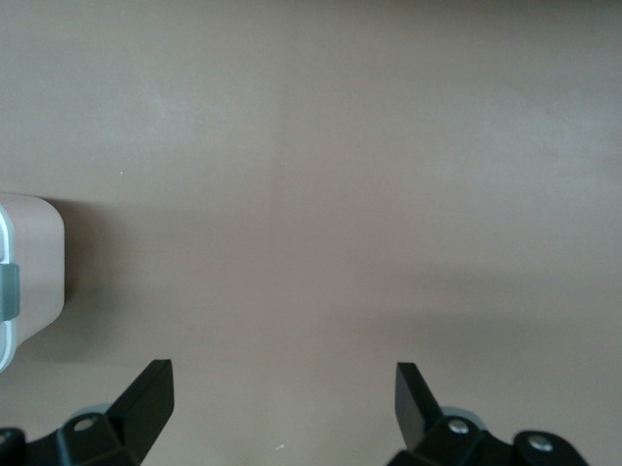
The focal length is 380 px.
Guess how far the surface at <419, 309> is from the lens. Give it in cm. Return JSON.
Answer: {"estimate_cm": 58.4}
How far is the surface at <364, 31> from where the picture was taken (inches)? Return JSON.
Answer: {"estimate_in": 20.7}
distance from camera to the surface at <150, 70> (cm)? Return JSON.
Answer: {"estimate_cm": 53.5}
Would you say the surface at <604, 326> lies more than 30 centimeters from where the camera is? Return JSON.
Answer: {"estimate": true}
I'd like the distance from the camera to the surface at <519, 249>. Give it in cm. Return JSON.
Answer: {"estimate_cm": 56.9}
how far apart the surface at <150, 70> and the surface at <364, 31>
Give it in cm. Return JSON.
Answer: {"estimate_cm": 30.5}
